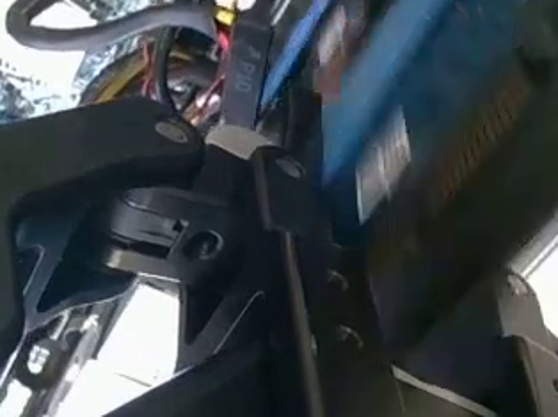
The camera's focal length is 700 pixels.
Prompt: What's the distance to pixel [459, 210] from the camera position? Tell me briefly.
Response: Close to 3.8 inches.

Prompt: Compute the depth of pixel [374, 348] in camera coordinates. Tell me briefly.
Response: Roughly 3.1 inches.

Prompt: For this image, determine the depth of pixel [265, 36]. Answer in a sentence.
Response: I'd say 5.4 inches.

